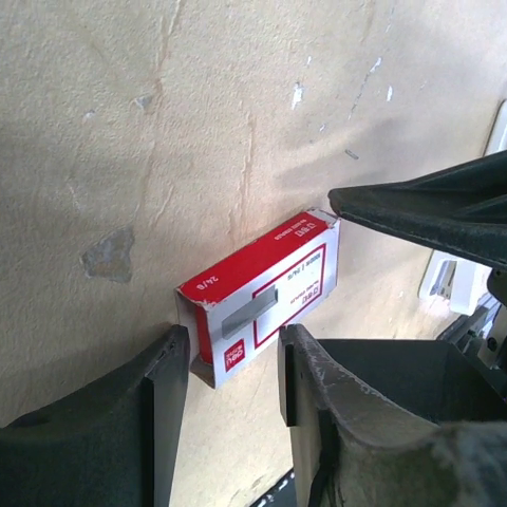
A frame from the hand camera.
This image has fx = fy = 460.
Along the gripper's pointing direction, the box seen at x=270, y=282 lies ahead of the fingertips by 21 mm.
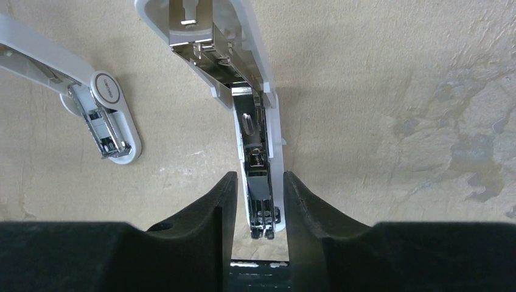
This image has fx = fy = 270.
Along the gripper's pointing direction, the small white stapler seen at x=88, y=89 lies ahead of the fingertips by 56 mm.
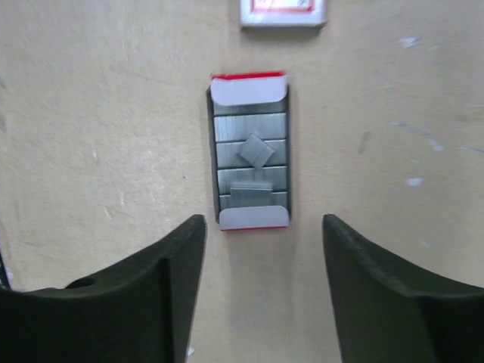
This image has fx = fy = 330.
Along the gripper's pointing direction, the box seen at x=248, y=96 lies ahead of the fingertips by 42 mm.
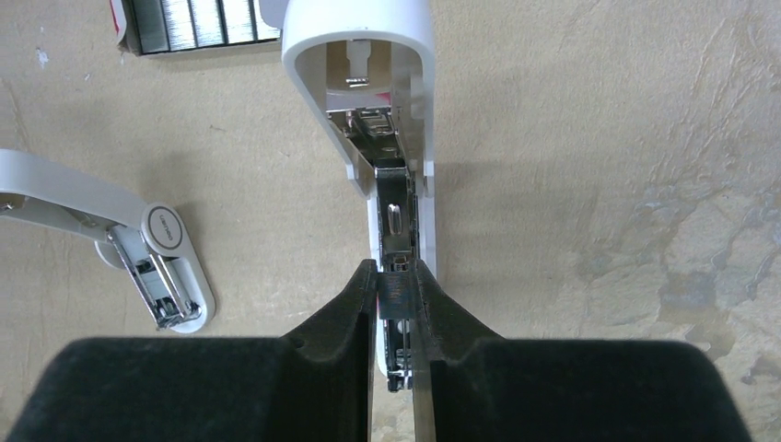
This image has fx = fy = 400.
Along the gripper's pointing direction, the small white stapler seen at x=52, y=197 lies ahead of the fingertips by 13 mm.
